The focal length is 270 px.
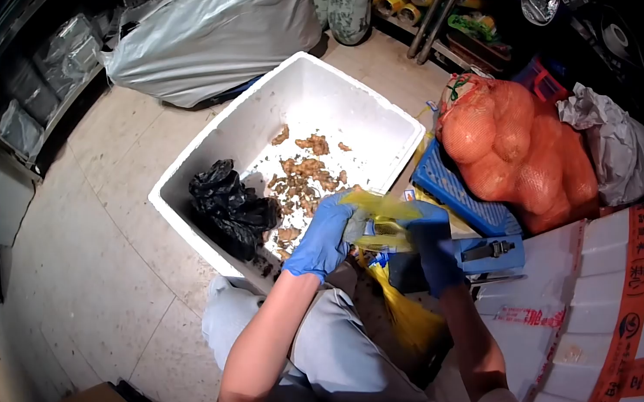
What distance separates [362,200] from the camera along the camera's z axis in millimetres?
347

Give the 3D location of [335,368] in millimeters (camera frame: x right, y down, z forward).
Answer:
(13, 238, 325)

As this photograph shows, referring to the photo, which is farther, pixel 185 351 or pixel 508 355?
pixel 185 351

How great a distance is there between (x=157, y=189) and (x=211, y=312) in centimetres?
37.3

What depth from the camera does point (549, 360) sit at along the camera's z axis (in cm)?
28.9

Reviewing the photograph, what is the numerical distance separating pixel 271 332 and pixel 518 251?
651 mm

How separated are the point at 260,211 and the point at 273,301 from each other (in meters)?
0.495

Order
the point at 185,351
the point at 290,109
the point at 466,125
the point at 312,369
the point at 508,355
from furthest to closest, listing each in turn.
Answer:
the point at 290,109, the point at 185,351, the point at 466,125, the point at 508,355, the point at 312,369

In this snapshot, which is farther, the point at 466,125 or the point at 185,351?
the point at 185,351

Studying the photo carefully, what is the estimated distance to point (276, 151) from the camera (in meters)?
0.900

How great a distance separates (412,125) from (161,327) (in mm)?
990

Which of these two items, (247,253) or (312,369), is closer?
(312,369)

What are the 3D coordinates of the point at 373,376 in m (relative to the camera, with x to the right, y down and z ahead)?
(0.071, 0.265, 0.333)

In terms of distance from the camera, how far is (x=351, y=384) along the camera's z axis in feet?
1.064

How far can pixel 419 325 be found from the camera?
0.730 m

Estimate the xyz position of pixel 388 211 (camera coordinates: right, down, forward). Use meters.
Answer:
(0.088, 0.014, 0.343)

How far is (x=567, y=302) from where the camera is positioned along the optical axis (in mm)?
332

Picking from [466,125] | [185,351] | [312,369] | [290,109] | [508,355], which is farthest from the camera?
[290,109]

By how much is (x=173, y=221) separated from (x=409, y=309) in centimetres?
70.3

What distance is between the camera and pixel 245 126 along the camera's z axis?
716 millimetres

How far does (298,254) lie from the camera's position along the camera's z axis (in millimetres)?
308

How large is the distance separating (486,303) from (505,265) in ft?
0.533

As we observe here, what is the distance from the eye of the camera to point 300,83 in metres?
0.807
